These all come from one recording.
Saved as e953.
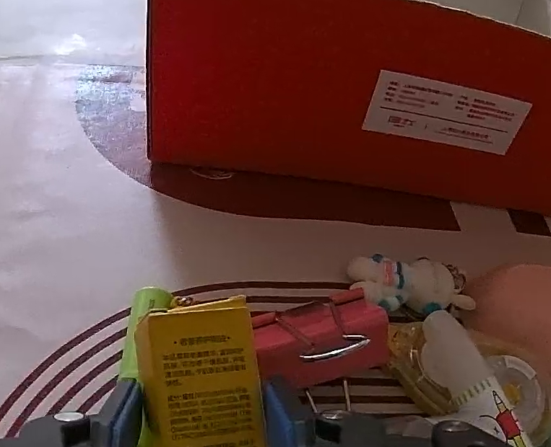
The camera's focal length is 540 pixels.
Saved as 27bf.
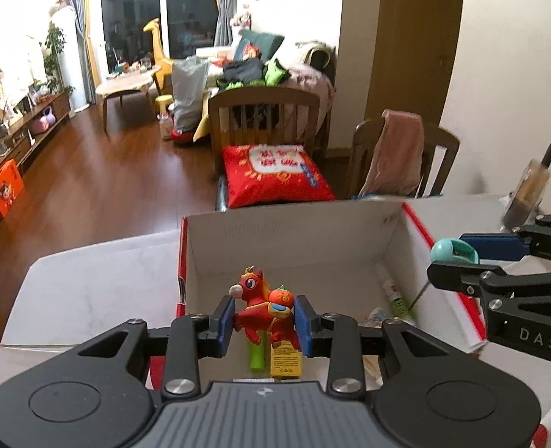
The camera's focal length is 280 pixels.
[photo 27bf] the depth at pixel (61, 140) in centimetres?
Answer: 255.3 centimetres
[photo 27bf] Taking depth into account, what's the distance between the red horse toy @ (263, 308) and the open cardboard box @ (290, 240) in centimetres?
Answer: 21.3 centimetres
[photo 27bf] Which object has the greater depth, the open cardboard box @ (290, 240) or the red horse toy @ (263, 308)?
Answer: the open cardboard box
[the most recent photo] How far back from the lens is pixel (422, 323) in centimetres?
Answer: 30.0 centimetres
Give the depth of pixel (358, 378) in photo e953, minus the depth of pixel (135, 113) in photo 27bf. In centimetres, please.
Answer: -280.5 centimetres
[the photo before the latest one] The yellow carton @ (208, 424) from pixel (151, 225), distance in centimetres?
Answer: 12.5 centimetres
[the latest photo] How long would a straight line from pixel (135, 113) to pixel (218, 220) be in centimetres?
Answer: 344.3 centimetres
